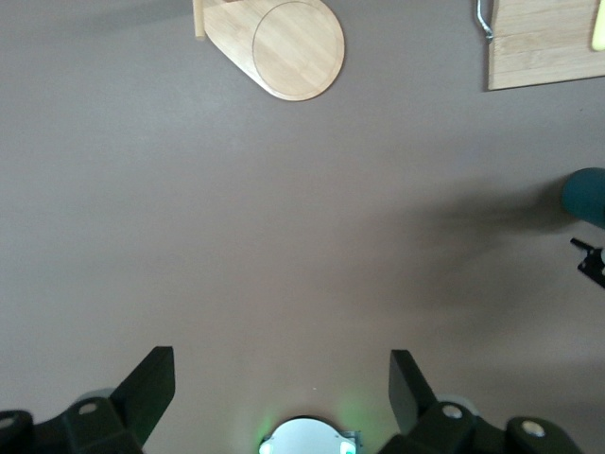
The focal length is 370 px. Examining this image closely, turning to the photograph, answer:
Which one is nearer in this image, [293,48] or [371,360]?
[293,48]

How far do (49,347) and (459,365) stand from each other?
767 mm

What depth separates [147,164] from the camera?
58.0 centimetres

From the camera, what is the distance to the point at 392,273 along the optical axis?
603mm

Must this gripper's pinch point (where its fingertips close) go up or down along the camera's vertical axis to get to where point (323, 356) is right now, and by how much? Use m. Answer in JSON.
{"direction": "down", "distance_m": 0.163}

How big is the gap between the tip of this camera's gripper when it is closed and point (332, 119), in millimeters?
442

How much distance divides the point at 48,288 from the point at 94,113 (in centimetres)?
33.5

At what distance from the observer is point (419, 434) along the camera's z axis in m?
0.093

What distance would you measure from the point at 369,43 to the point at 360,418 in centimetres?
64.7

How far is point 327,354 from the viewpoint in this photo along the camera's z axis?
0.658 metres

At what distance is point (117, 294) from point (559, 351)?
2.552 ft

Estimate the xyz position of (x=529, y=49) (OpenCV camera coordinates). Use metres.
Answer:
(0.297, -0.240, 0.480)

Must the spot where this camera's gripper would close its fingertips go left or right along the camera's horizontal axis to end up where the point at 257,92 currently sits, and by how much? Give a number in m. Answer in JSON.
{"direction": "left", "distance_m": 0.060}

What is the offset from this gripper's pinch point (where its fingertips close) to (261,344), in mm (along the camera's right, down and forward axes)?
(-69, 143, 498)

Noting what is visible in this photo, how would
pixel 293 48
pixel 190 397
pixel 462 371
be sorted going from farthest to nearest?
pixel 190 397 > pixel 462 371 > pixel 293 48

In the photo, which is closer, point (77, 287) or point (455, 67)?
point (455, 67)

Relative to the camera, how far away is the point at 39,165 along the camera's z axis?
59.4 cm

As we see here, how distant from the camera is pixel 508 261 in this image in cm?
58.3

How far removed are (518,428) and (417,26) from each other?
52.9cm

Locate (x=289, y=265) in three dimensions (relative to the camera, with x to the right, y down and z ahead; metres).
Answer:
(-0.026, 0.057, 0.613)

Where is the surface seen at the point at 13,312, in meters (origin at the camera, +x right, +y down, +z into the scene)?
(-0.546, 0.153, 0.681)

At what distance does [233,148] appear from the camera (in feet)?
1.848

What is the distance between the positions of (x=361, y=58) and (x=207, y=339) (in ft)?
1.749

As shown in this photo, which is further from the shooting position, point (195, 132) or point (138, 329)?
point (138, 329)

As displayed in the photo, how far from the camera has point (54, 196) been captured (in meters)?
0.607

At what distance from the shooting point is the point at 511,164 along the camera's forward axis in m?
0.540

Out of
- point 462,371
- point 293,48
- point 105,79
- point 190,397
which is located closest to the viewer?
point 293,48
